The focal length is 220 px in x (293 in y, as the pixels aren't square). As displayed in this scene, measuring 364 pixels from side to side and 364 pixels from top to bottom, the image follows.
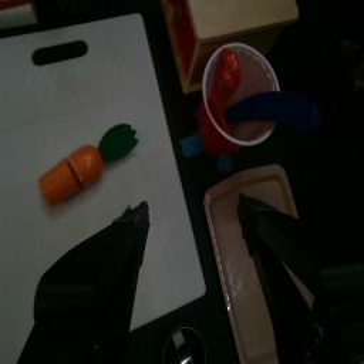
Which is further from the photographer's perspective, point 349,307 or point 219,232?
point 219,232

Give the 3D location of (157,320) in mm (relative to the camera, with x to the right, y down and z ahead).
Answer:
(-33, 141, 301)

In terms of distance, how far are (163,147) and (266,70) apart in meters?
0.163

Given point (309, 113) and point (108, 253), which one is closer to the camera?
point (108, 253)

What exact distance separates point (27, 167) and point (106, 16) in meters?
0.215

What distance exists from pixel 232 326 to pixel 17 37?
0.449 meters

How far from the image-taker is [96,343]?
72 millimetres

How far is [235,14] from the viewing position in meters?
0.280

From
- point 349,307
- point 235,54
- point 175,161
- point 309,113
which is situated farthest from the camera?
point 175,161

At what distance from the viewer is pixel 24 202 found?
29.2cm

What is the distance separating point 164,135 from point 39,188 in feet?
0.597

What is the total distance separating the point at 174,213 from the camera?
0.328 metres

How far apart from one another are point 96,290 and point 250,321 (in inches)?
12.52

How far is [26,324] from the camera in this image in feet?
0.884

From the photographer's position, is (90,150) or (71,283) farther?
(90,150)

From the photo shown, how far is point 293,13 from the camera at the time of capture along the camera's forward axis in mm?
298

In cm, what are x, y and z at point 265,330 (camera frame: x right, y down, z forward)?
(12.5, 16.7, 33.2)

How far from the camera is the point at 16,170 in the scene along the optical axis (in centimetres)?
29.7

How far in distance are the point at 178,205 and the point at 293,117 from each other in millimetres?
175

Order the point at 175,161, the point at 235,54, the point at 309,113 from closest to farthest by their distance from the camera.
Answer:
the point at 309,113, the point at 235,54, the point at 175,161

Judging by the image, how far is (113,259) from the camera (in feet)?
0.284

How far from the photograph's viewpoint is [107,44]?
35.4 cm

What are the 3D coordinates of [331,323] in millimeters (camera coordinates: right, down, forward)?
(45, 32, 67)
